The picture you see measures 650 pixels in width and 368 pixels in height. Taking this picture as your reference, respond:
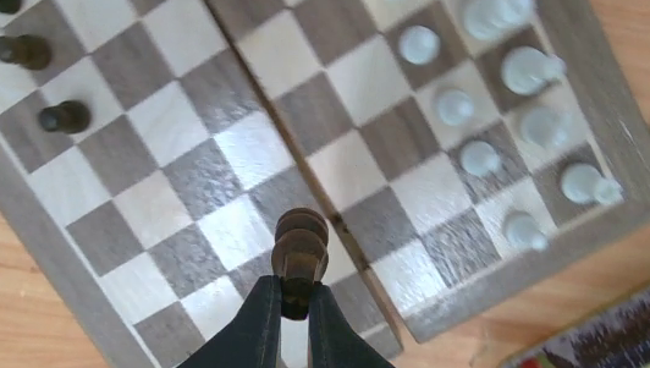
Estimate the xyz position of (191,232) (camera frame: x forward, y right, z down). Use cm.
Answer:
(25.8, -6.7, 2.4)

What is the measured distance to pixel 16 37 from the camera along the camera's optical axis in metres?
0.23

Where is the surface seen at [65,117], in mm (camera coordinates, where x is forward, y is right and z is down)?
(234, -117, -30)

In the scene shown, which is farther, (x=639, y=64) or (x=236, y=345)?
(x=639, y=64)

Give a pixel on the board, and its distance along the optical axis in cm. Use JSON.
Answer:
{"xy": [174, 163], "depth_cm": 25.3}

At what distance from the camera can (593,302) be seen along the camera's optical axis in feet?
0.96

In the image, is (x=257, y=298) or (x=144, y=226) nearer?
(x=257, y=298)

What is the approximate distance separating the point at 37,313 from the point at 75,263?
0.197ft

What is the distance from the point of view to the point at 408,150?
25.3cm

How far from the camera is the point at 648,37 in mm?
272

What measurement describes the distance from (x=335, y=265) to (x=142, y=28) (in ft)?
0.47

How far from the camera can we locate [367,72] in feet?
0.81

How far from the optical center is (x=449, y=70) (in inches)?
9.74

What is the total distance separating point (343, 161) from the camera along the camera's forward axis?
253 mm

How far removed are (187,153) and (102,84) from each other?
0.05 m

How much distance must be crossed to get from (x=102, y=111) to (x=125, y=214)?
5.1 centimetres

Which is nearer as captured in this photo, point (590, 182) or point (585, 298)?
point (590, 182)

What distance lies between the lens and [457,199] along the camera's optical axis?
0.26 metres
